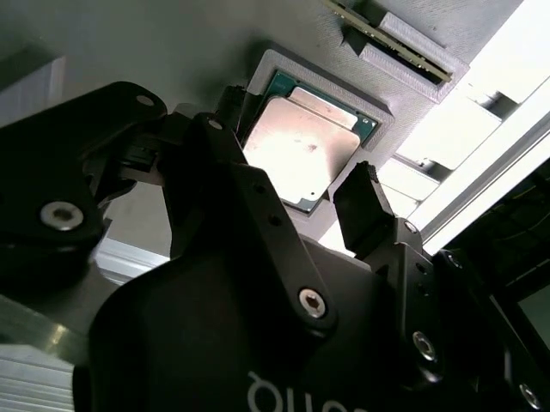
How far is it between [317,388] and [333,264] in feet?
0.116

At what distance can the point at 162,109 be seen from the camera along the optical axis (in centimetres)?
10.5

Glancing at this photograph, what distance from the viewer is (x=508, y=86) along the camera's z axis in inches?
5.75

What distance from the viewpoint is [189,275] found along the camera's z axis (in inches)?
2.73

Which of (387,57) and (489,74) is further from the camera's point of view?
(489,74)

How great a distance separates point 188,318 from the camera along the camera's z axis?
0.203 ft

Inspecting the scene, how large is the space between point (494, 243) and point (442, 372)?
59.89 inches

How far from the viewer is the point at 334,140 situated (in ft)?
0.455

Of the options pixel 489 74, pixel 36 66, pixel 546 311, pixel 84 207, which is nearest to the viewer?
pixel 84 207

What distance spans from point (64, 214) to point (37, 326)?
20 mm

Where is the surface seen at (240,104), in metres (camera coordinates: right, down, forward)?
(-0.012, -0.038, 0.128)

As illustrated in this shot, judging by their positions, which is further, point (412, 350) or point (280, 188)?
point (280, 188)

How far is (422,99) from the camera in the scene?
0.142 metres

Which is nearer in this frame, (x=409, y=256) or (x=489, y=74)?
(x=409, y=256)

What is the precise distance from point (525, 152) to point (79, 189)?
0.191 meters

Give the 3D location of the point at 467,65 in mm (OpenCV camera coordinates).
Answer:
(64, -46, 111)

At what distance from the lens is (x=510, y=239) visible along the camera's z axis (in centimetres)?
132.8

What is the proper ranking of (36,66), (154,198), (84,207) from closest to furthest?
(84,207)
(36,66)
(154,198)

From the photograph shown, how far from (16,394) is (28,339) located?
0.390 metres

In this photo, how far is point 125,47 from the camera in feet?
0.421

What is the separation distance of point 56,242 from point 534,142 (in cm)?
19.7

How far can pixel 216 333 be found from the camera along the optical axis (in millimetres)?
62

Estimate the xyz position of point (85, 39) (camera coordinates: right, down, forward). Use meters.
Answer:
(-0.070, -0.062, 0.126)
